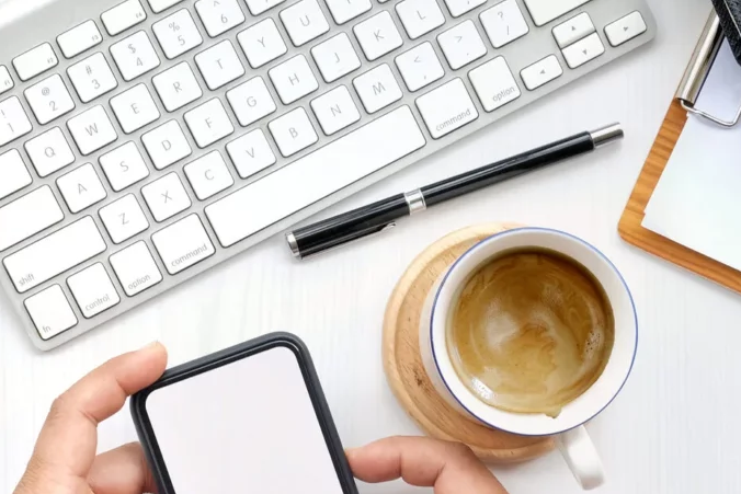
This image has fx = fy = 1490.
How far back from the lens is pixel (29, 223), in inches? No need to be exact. 22
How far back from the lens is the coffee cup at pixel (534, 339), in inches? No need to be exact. 21
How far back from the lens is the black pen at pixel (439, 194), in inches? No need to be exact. 22
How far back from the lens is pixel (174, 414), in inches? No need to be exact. 22
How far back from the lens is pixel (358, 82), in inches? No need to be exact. 22
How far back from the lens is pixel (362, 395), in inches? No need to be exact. 23
